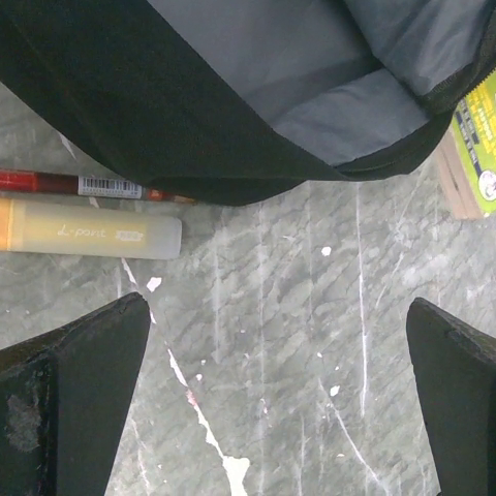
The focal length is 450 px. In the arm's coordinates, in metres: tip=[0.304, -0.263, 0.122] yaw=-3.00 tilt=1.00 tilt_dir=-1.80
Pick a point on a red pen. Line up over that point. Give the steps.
Red pen: at (13, 179)
Spot straight below the gripper: (182, 284)
Error right in the image: about -0.082 m
Error up in the image: about 0.050 m
Image right, in the arm's axes = (cos(yaw), sin(yaw)) = (cos(-3.00), sin(-3.00)) = (-0.990, -0.141)
Image up, in the arm's axes = (-sin(yaw), cos(yaw)) = (0.141, -0.990)
Move = error right * image right + error up * image up = -0.082 * (-0.990, -0.141) + 0.050 * (0.141, -0.990) = (0.088, -0.038) m
Goal = tip + move = (0.304, -0.263) + (0.088, -0.038) = (0.392, -0.301) m
Distance to move = sqrt(0.088^2 + (-0.038)^2) = 0.096 m
Lined up already (within 0.02 m)? 0.096 >= 0.02, so no
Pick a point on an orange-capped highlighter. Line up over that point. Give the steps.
Orange-capped highlighter: at (34, 228)
Spot straight below the gripper: (182, 284)
Error right in the image: about -0.073 m
Error up in the image: about 0.028 m
Image right, in the arm's axes = (cos(yaw), sin(yaw)) = (cos(-3.00), sin(-3.00)) = (-0.990, -0.141)
Image up, in the arm's axes = (-sin(yaw), cos(yaw)) = (0.141, -0.990)
Move = error right * image right + error up * image up = -0.073 * (-0.990, -0.141) + 0.028 * (0.141, -0.990) = (0.076, -0.017) m
Goal = tip + move = (0.304, -0.263) + (0.076, -0.017) = (0.380, -0.280) m
Distance to move = sqrt(0.076^2 + (-0.017)^2) = 0.078 m
Lined up already (within 0.02 m)? 0.078 >= 0.02, so no
